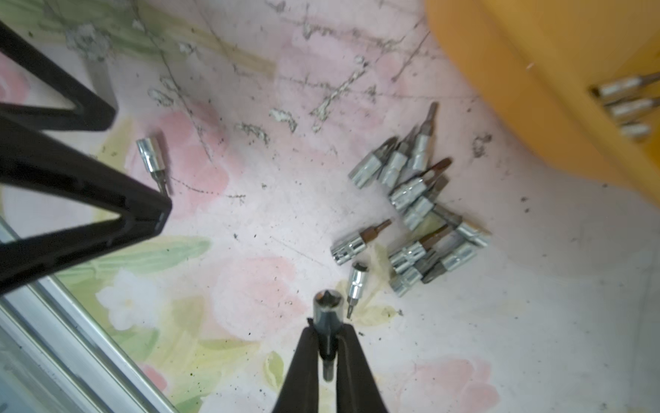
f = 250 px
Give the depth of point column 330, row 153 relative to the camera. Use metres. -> About 0.144m.
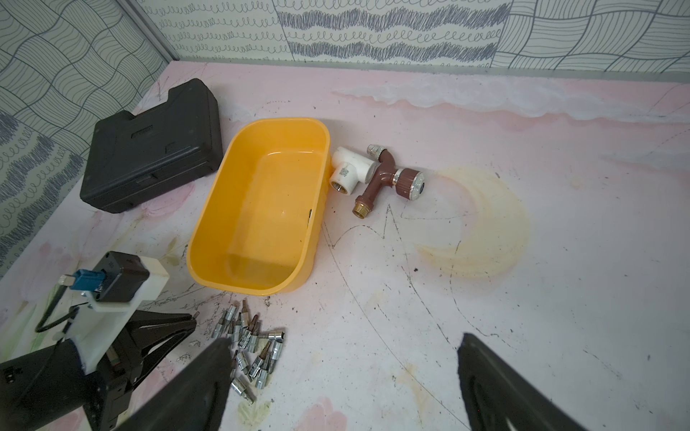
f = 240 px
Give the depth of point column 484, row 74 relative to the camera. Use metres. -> About 0.425m.
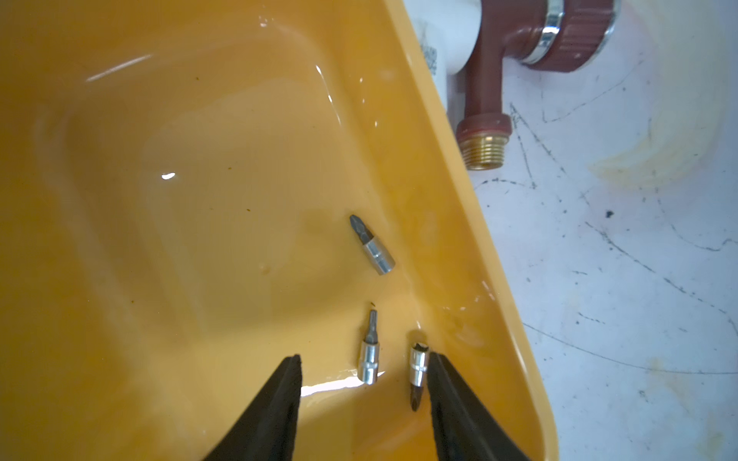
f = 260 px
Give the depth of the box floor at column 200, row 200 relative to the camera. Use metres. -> About 0.126m.
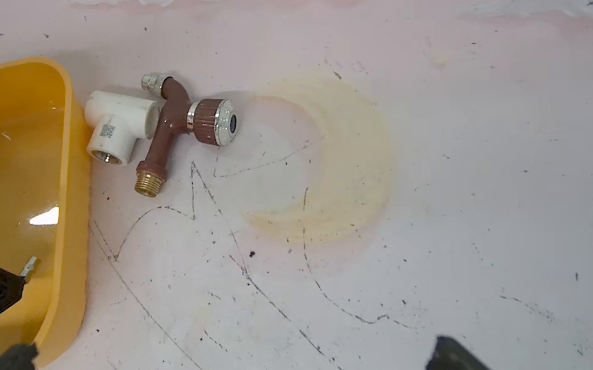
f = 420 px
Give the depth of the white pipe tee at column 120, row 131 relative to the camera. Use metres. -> About 0.340m.
